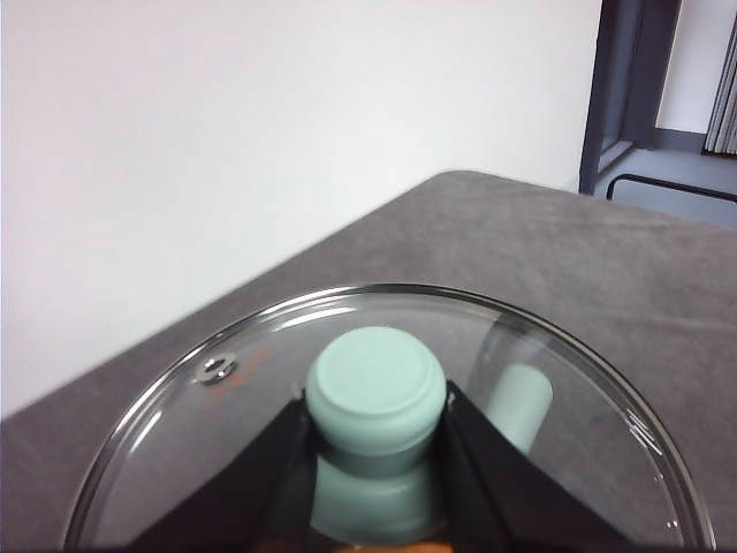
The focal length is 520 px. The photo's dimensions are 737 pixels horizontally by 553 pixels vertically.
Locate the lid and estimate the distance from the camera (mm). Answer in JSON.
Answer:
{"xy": [229, 415], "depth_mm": 167}

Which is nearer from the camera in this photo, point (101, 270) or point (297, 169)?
point (101, 270)

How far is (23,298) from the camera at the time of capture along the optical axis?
440mm

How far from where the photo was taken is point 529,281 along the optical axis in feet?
1.925

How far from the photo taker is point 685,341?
0.489m

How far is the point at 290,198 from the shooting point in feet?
2.081

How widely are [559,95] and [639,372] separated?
838 millimetres

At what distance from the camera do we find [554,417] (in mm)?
170

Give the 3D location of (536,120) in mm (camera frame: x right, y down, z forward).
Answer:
(329, -325, 1089)

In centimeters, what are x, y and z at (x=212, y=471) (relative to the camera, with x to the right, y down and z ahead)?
(-4.8, 5.7, 15.3)

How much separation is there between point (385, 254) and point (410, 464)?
0.550m

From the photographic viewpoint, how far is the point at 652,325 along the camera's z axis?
511 mm

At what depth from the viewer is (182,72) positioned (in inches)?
19.02

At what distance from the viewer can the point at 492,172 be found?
100.8cm

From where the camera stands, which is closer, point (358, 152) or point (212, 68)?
point (212, 68)

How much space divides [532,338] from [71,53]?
1.379 ft

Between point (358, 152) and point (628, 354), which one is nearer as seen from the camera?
point (628, 354)

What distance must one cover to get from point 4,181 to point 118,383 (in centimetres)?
19.7
